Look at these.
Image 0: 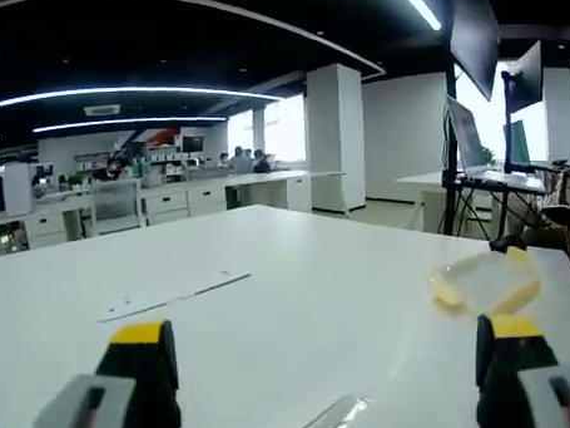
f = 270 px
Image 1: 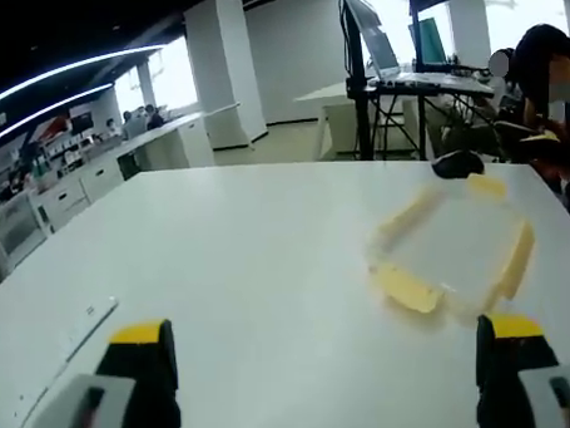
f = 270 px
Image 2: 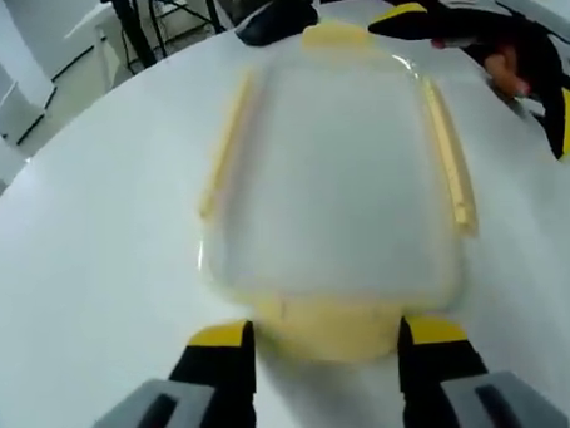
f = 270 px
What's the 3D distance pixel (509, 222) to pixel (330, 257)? 0.12m.
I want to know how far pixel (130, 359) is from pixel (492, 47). 0.37m.
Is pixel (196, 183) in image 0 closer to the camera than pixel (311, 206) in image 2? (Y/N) N.
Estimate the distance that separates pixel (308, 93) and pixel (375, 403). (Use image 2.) 0.22m.
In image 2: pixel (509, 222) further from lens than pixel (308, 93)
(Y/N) N.
